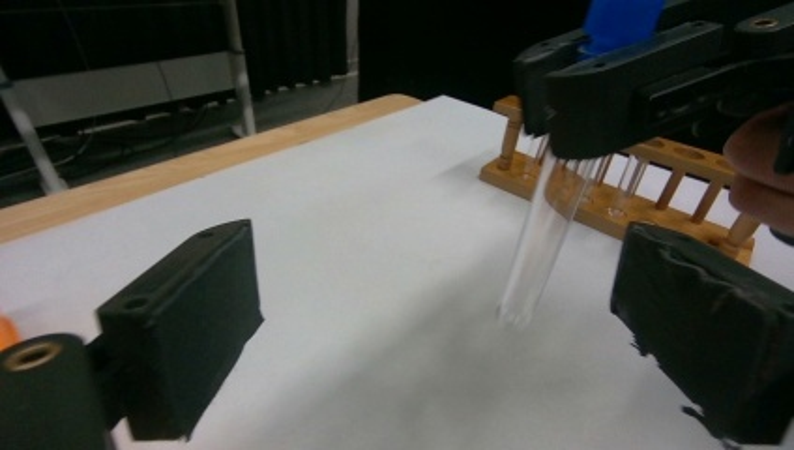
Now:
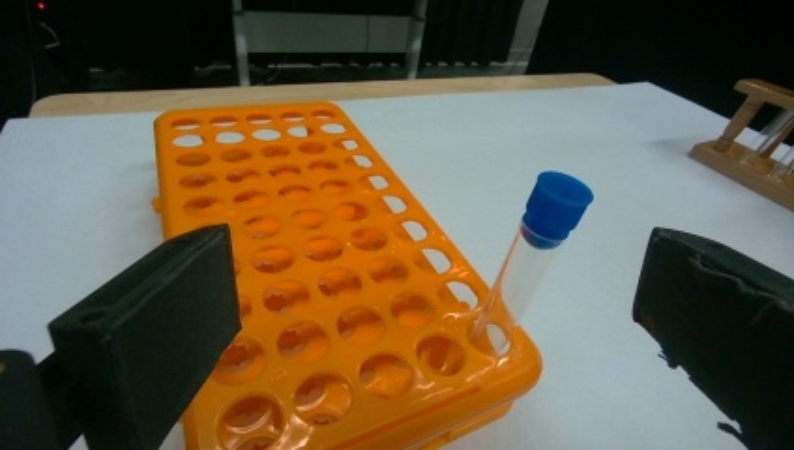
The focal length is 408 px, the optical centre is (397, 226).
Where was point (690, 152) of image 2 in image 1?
[480, 176]
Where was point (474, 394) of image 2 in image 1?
out of view
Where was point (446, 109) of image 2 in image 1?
[211, 198]
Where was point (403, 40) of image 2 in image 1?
[228, 76]
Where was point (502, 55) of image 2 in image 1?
[341, 67]
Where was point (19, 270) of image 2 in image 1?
out of view
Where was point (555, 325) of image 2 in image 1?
out of view
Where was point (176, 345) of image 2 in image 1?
on the gripper
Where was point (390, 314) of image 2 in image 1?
out of view
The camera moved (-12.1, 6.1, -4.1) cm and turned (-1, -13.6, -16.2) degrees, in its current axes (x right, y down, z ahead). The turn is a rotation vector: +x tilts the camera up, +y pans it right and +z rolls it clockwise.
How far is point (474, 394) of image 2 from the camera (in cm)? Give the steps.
Same point in image 1: out of view, so can't triangulate
Estimated depth: about 14.1 cm
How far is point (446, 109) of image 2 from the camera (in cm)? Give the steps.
Same point in image 1: (211, 198)
Lens distortion: small
Without the rotation = (211, 198) rotated by (1, 13.6, 16.2) degrees = (332, 159)
Shift in x = 332 - 446 = -114 px
Pixels from centre = 332 - 397 = -65 px
Depth = (focal length * move right - pixels from centre * move ahead) / shift = (408 * (-12.1) - (-65) * (-4.1)) / (-114) = (-4936.8 - 266.5) / (-114) = -5203.3 / (-114) = 45.6 cm
